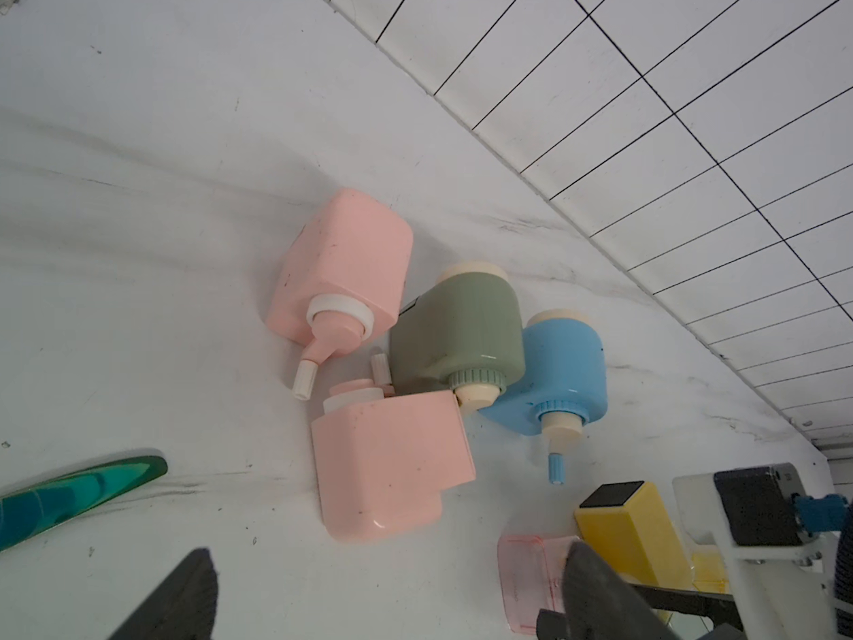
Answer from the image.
Prompt: How far the fingers are from the hollow pink plastic pencil sharpener?
Response: 140 millimetres

